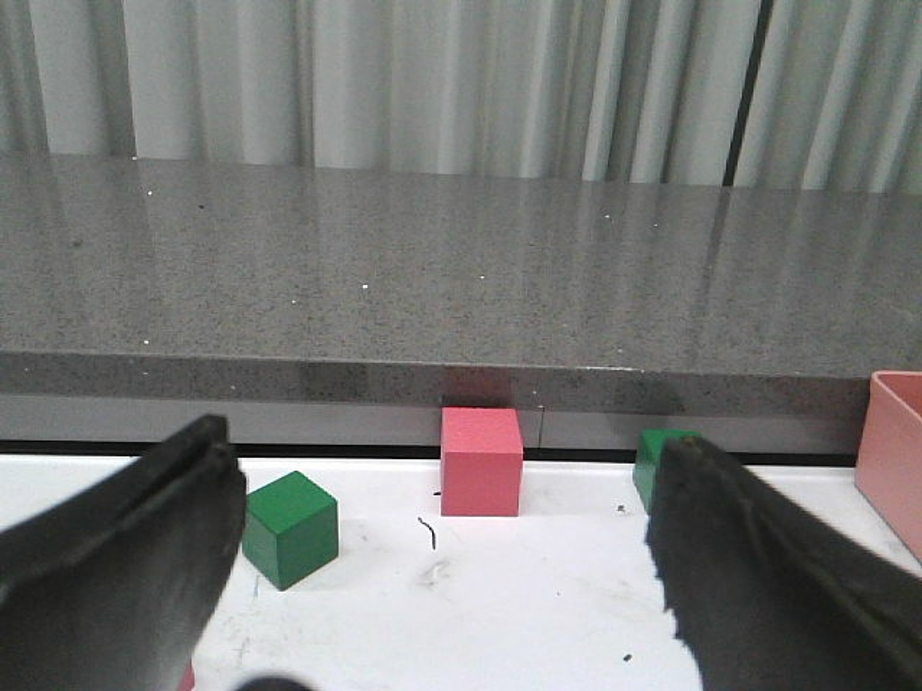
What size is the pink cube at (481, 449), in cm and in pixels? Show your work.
Physical span ≈ 8.0 cm
Endpoints: (481, 409), (481, 514)
Apparent span = 514 - 409 = 105 px
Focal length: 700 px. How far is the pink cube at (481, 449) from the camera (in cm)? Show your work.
Depth = focal length × physical span / apparent span = 700 × 8.0 / 105 = 53.3 cm
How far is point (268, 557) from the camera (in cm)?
46.5
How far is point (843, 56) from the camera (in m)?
1.096
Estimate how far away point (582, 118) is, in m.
1.146
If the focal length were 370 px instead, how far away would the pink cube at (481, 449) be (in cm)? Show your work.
Depth = focal length × physical span / apparent span = 370 × 8.0 / 105 = 28.2 cm
